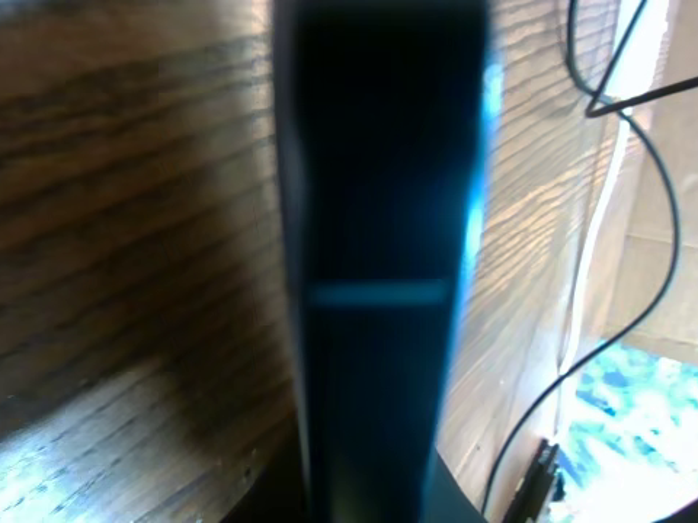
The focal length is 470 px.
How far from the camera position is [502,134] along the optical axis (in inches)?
8.77

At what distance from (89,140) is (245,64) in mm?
36

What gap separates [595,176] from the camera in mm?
442

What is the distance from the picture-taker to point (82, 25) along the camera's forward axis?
72 mm

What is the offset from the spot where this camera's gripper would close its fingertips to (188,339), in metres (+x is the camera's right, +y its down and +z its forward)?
(-0.033, -0.017, 0.007)

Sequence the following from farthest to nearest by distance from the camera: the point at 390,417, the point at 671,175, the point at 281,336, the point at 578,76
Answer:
1. the point at 671,175
2. the point at 578,76
3. the point at 281,336
4. the point at 390,417

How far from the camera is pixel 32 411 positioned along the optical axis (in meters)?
0.079

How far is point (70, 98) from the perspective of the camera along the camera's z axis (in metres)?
0.073

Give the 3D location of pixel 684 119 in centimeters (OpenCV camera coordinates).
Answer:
(52.0, -22.0, 73.0)

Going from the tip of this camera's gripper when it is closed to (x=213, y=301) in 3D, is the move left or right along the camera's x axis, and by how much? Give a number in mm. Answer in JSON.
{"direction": "left", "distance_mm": 29}

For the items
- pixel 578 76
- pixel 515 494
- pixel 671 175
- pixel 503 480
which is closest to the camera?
pixel 578 76

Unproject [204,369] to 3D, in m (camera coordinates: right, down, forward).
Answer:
(-0.033, 0.025, 0.108)

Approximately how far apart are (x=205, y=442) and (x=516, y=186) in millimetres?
212

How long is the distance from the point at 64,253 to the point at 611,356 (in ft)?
3.411

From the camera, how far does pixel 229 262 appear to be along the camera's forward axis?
0.348 feet

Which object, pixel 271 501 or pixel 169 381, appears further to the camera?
pixel 169 381

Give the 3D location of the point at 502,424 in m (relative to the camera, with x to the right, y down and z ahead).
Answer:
(0.123, 0.131, 0.378)

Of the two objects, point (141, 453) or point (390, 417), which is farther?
point (141, 453)

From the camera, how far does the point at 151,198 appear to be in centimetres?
8.7

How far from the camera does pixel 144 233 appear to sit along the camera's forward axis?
0.088 meters

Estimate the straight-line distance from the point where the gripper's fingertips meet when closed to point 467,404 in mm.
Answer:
211

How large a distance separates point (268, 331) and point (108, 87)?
2.69 inches

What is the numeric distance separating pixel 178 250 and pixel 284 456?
0.046 metres

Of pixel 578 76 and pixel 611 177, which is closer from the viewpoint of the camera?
pixel 578 76

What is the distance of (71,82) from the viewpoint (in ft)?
0.237

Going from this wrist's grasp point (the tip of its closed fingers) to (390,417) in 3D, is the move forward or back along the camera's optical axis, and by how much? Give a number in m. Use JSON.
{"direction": "back", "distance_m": 0.039}

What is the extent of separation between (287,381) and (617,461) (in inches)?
38.07
